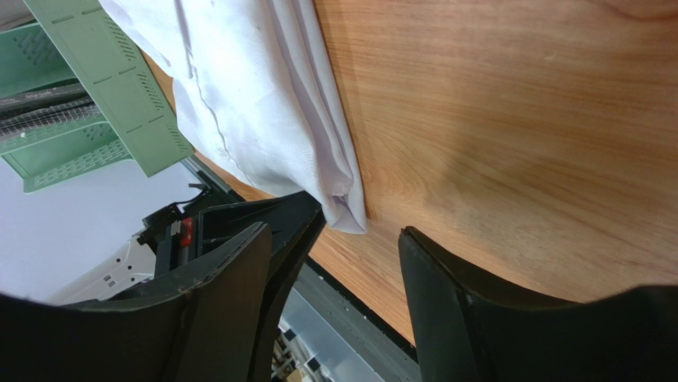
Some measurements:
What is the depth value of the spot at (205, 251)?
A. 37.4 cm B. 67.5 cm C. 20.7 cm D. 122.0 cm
C. 20.7 cm
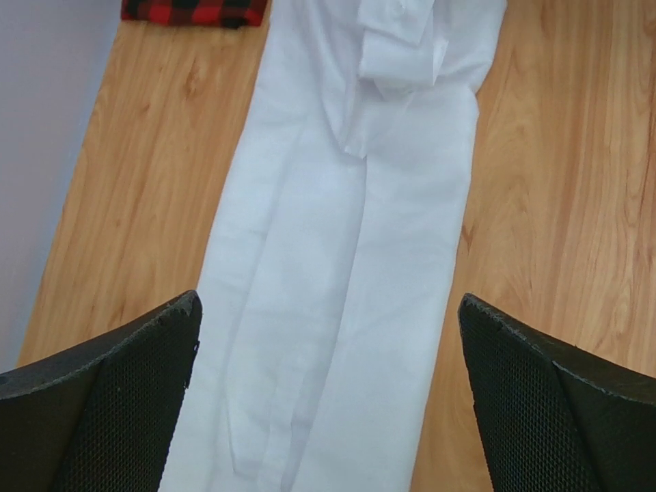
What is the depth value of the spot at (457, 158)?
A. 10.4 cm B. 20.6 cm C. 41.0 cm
C. 41.0 cm
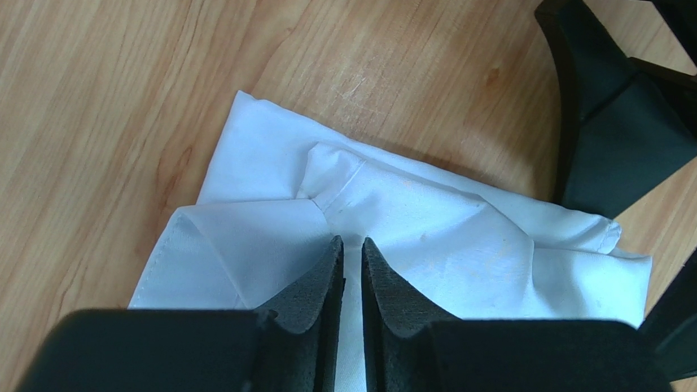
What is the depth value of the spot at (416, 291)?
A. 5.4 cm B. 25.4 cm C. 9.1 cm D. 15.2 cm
C. 9.1 cm
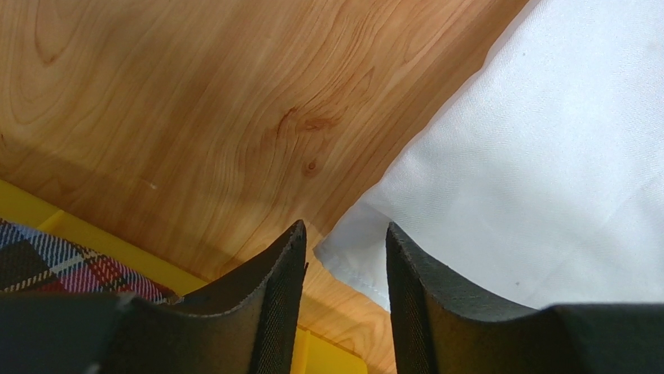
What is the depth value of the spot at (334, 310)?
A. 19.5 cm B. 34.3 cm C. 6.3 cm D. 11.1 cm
A. 19.5 cm
